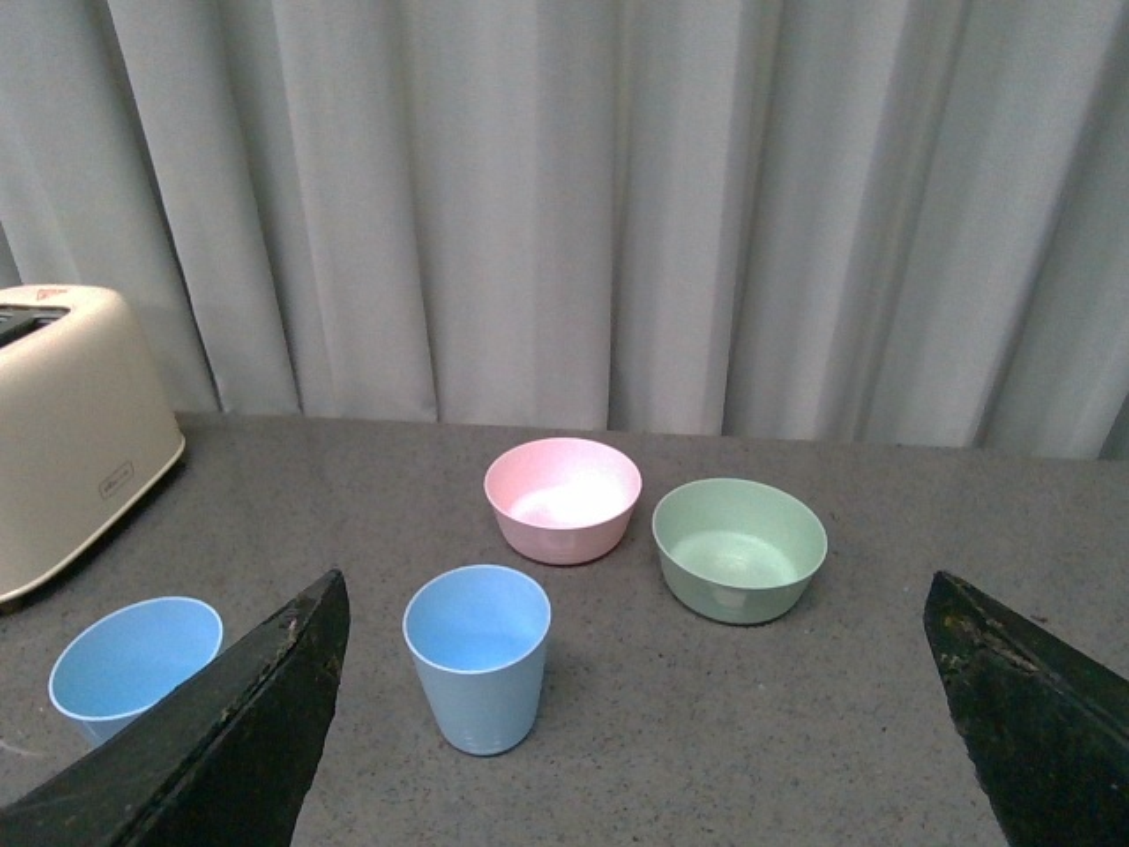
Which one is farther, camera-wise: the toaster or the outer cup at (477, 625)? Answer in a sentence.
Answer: The toaster lies farther out.
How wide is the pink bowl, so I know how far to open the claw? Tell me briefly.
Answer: About 11.2 centimeters across.
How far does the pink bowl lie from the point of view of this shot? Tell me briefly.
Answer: Close to 58.6 centimeters.
